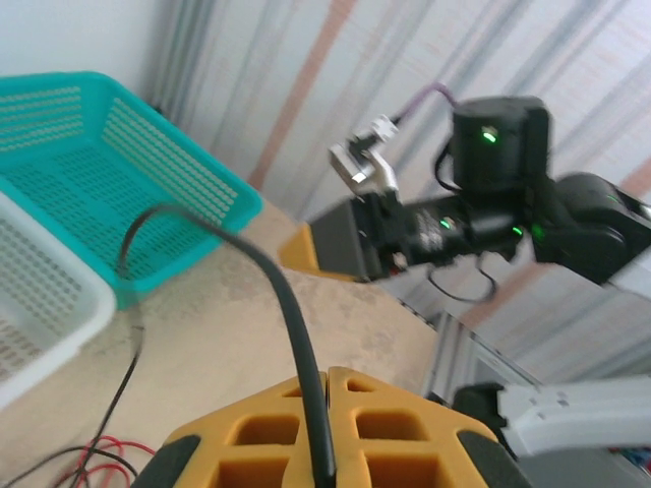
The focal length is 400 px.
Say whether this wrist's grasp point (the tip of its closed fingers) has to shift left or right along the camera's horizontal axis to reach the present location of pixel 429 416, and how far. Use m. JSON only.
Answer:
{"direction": "right", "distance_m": 0.018}

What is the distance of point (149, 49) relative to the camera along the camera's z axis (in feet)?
2.61

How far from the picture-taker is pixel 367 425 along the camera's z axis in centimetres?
7.2

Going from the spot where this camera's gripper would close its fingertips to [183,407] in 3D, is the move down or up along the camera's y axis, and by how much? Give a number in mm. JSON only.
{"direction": "down", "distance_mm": 153}

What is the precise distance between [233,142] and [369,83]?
12.51 inches

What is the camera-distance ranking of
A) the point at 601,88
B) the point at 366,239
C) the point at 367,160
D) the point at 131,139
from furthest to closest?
the point at 131,139
the point at 601,88
the point at 367,160
the point at 366,239

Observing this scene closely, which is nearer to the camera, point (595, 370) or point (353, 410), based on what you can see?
point (353, 410)

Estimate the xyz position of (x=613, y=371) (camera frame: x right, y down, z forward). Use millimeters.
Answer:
(534, 238, 716)

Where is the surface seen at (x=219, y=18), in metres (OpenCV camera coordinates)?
(-0.188, -0.409, 0.722)

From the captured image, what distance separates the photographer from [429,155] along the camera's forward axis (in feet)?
2.24

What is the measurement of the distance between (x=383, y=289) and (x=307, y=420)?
0.79 m

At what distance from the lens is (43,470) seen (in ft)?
1.15

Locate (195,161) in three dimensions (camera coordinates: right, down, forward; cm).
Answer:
(-19.2, -12.3, 60.4)

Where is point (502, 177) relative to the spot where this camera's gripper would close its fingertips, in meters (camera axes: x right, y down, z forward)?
(0.134, -0.082, 0.199)

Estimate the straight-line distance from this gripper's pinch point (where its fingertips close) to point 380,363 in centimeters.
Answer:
56.9

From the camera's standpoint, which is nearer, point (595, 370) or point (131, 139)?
point (131, 139)

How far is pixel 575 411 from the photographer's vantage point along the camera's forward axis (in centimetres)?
41.7

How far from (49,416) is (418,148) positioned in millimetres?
623

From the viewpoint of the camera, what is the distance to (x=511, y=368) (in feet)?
2.55

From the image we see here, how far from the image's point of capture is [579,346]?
722 mm

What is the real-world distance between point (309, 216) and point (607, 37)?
556 millimetres

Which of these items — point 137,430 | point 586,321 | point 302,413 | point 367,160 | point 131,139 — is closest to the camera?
point 302,413

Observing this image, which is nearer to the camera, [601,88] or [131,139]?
[601,88]

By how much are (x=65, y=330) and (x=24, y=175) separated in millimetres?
274

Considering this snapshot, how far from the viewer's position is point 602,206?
0.28m

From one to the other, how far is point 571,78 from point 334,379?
64.3cm

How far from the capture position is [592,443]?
1.369 feet
